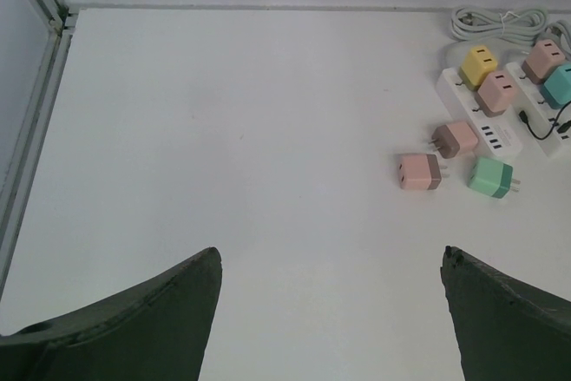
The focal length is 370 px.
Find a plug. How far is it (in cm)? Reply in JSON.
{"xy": [493, 181], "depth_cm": 46.0}
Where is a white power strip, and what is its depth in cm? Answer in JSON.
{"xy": [500, 145], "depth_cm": 48.2}
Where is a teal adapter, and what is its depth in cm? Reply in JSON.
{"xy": [564, 84], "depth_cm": 49.3}
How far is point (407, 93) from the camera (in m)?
0.545
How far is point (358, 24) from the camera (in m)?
0.601
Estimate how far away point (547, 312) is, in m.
0.081
